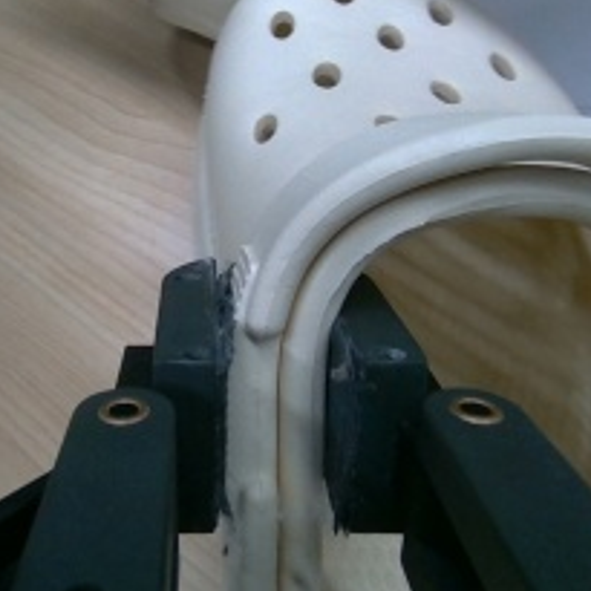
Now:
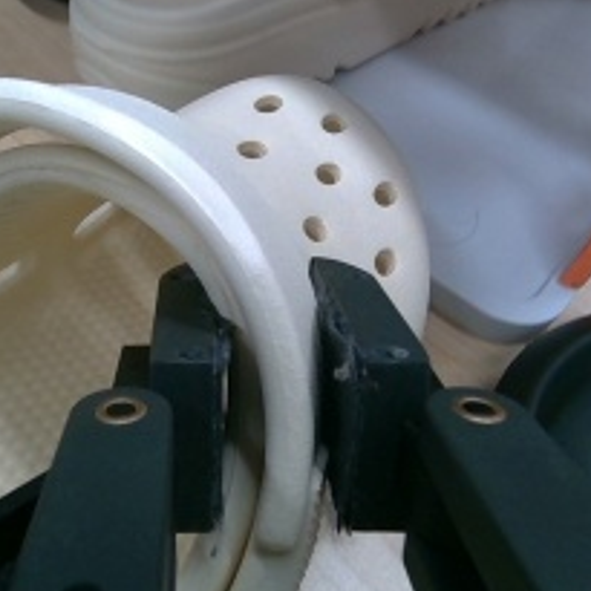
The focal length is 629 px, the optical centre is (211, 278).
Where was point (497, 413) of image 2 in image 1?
on the gripper
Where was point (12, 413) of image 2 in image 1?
hidden
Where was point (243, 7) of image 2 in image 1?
out of view
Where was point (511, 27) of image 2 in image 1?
out of view
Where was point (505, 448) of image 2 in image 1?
on the gripper
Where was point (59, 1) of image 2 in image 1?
out of view
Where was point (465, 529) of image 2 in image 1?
on the gripper
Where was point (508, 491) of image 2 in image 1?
on the gripper
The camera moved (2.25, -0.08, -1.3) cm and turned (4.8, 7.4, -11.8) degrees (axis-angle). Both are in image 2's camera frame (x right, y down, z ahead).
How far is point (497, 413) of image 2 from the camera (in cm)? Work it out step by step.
Same point in image 1: it moves with the camera, so can't triangulate
Estimated depth ≈ 7.1 cm
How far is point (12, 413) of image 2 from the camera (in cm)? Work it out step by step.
Same point in image 1: hidden, so can't triangulate
Estimated depth ≈ 17.5 cm
